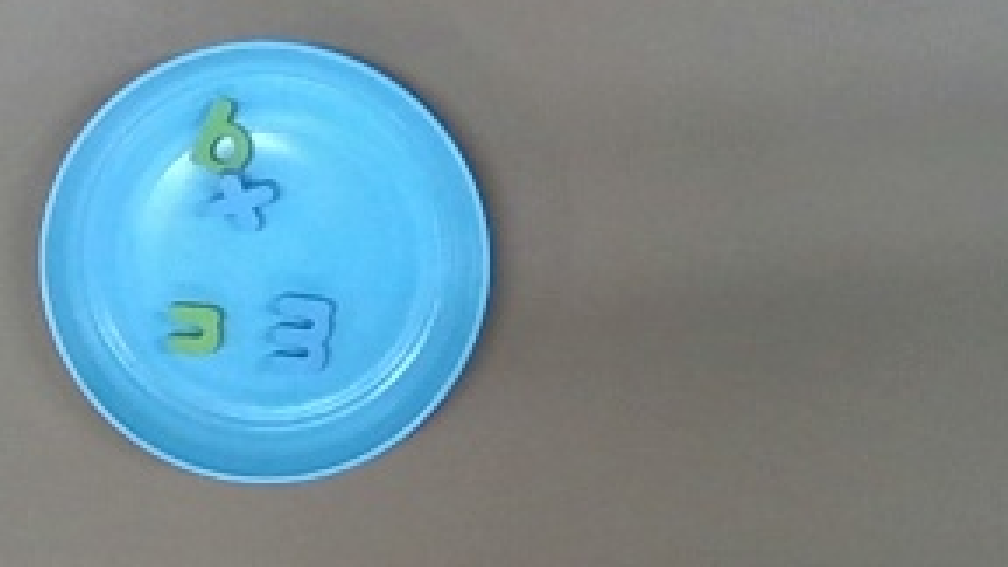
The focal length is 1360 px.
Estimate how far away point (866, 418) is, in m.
0.635
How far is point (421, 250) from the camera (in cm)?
61.8
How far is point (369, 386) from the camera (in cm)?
62.3
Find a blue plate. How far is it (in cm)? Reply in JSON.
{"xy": [264, 225], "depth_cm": 62.0}
